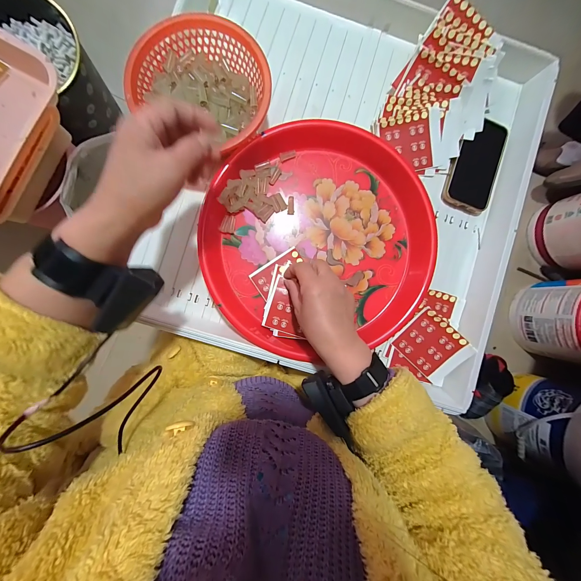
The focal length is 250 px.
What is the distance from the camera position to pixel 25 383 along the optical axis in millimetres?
202

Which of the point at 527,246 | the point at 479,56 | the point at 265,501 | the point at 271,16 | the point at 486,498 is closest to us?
the point at 265,501

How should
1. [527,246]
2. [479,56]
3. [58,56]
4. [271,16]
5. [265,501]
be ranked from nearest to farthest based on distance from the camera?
[265,501] → [479,56] → [271,16] → [58,56] → [527,246]

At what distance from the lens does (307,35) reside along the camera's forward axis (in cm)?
40.6

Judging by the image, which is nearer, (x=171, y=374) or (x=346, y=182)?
(x=171, y=374)

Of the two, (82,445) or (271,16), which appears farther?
(271,16)

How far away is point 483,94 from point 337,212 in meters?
0.286

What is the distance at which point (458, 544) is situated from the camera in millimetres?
206

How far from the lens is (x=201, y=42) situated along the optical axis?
1.127ft

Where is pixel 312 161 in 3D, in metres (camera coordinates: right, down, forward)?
(0.034, -0.198, 0.389)

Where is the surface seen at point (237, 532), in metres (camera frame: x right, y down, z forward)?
(-0.032, 0.145, 0.153)

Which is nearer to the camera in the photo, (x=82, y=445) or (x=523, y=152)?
(x=82, y=445)

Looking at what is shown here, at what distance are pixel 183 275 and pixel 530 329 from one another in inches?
45.80

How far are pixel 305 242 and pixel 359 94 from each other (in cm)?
25.6

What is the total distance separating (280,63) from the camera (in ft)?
1.305

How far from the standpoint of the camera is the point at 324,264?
0.342m

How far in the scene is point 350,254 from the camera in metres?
0.392

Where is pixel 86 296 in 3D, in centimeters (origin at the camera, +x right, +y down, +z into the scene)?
(-17.8, 0.5, 22.2)

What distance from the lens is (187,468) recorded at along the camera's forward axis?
171 millimetres

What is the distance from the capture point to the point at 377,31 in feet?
1.373

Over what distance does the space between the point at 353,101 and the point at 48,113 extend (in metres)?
0.535

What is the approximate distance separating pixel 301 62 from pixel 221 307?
0.404m

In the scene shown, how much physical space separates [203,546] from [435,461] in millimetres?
215
